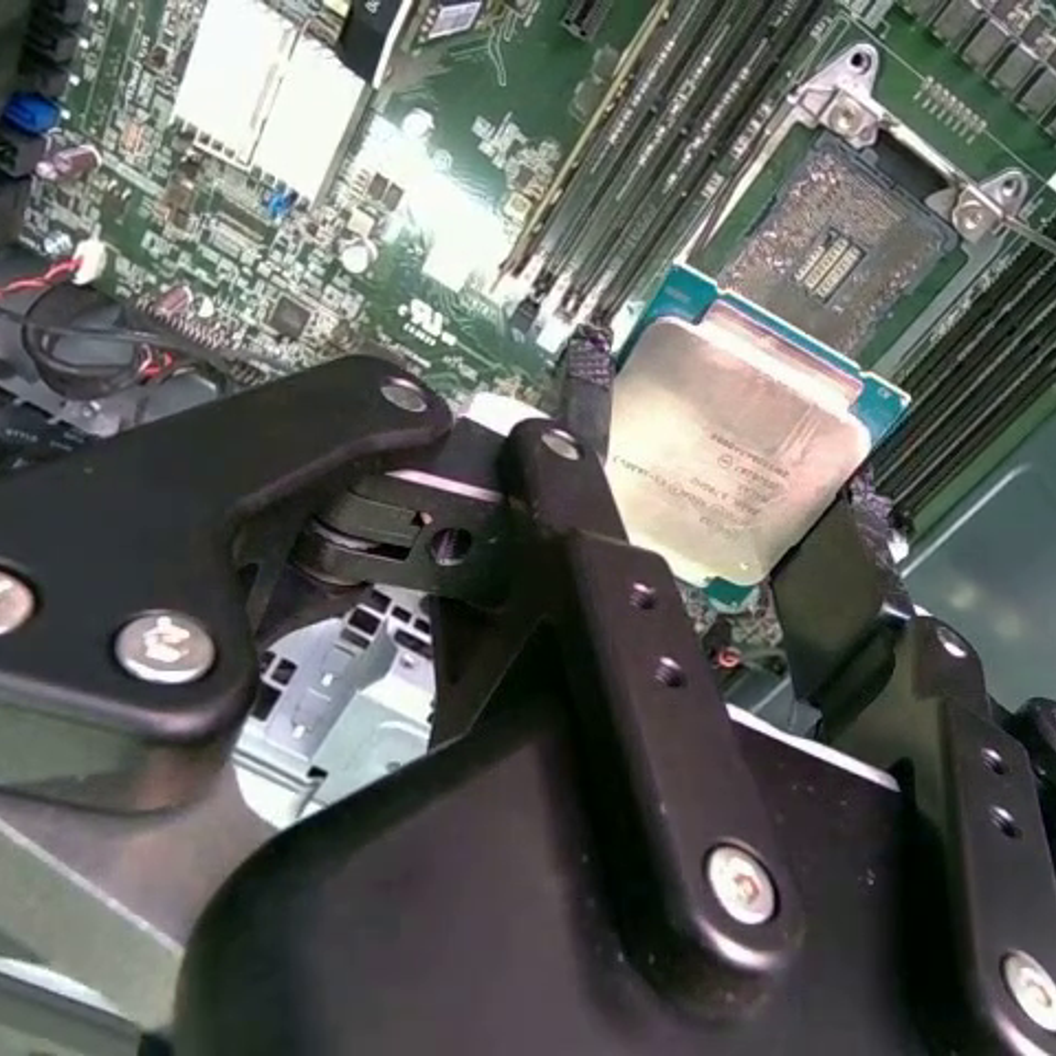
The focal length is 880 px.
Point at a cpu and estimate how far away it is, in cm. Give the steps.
Position in the image: (762, 416)
Opposite edges: (614, 379), (825, 502)
Apparent size = sqrt((825 - 614)**2 + (502 - 379)**2) = 244 px
True size ~ 4.1 cm
Distance = focal length * true size / apparent size = 880 * 4.1 / 244 = 14.8 cm
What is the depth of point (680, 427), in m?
0.14
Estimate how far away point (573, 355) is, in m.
0.14
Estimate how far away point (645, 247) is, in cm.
26.0
